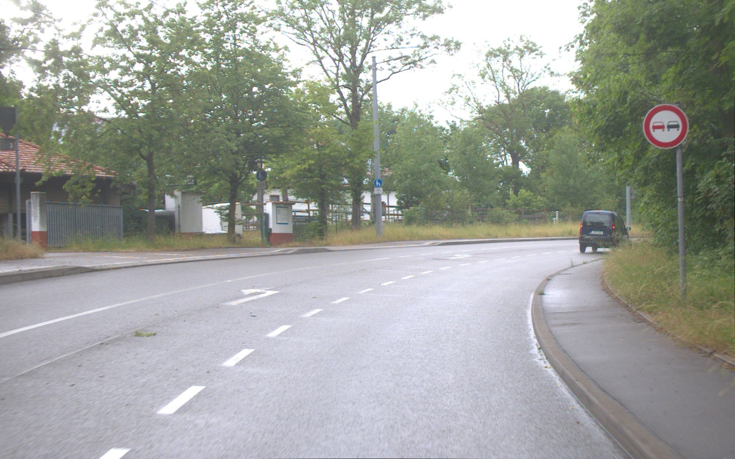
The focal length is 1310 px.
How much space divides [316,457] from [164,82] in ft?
112

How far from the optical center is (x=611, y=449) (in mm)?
8614

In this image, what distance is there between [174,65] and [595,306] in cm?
2612

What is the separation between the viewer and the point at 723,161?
2069 cm

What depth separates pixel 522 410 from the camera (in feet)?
34.2

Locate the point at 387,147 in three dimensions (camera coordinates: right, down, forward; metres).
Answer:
(1.07, -3.72, 63.29)

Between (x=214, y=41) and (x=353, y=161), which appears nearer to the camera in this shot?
(x=214, y=41)

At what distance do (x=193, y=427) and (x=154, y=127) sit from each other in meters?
31.3

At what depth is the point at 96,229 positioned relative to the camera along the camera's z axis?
43256 mm

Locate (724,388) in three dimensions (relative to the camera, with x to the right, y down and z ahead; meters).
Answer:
(2.83, 1.27, 10.30)

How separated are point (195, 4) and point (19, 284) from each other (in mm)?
20746

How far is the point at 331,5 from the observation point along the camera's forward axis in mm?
62170

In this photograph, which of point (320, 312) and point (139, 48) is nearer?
point (320, 312)

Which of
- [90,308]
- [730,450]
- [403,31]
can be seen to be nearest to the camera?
[730,450]

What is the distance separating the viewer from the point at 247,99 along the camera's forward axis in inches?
1800

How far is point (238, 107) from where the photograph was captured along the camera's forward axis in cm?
4620

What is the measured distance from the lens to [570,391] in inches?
449

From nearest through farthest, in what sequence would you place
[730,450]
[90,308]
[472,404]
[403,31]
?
[730,450], [472,404], [90,308], [403,31]

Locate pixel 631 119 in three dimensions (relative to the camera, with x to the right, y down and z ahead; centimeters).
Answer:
(472, -185, 2319)

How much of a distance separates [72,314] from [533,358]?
22.1 feet

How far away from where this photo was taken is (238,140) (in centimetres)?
4265

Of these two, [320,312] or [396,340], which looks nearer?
[396,340]

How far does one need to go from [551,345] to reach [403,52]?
176 ft
